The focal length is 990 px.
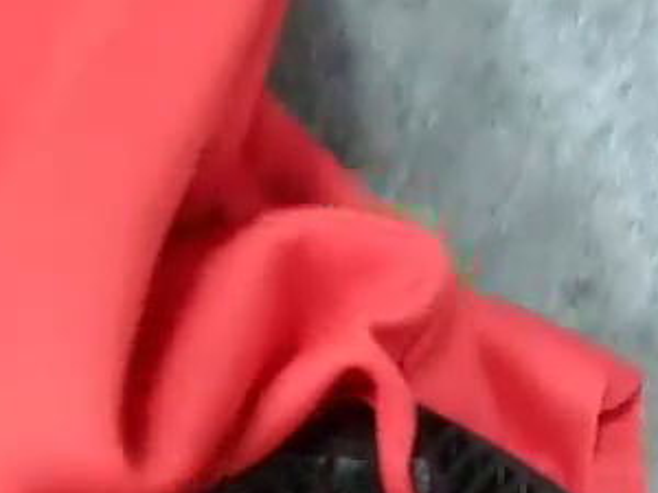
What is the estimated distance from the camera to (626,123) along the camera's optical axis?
165 millimetres

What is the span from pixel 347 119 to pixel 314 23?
1.6 centimetres

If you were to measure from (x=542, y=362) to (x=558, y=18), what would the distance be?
0.06m

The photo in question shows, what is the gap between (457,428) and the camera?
0.13m

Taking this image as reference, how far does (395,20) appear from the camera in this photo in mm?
166

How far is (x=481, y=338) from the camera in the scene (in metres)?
0.15

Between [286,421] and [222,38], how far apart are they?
4.8 cm

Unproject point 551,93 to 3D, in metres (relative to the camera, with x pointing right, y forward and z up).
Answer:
(0.037, 0.165, 0.026)

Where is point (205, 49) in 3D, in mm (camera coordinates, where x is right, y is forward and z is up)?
(-15, 127, 24)

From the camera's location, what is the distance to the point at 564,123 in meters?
0.17

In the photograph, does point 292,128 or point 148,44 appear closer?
point 148,44

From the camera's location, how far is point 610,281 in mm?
164

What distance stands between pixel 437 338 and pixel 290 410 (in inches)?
1.04

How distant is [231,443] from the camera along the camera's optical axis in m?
0.13

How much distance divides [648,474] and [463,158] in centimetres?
6.2

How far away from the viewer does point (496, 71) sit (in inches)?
6.52

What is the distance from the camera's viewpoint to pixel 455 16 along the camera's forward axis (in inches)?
6.52

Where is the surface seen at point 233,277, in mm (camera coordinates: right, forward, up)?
(-12, 127, -4)
